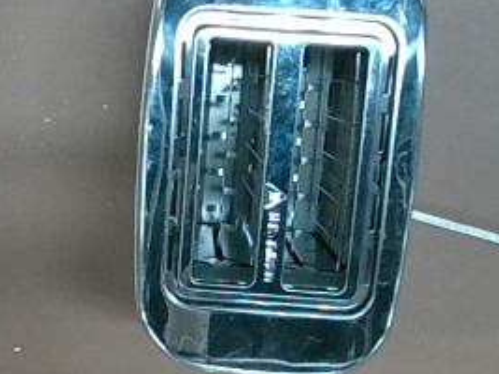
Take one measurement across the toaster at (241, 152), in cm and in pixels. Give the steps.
Physical size ≈ 15.3 cm
Opposite edges: (138, 144), (414, 167)
Apparent size = √((414 - 138)² + (167 - 144)²) = 277 px
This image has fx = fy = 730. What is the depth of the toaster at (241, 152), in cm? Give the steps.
Distance = focal length · physical size / apparent size = 730 · 15.3 / 277 = 40.3 cm
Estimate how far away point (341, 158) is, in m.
0.43
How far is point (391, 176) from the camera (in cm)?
40.0
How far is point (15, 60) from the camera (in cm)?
57.8
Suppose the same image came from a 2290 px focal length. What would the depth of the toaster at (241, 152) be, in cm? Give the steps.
Distance = focal length · physical size / apparent size = 2290 · 15.3 / 277 = 126.5 cm
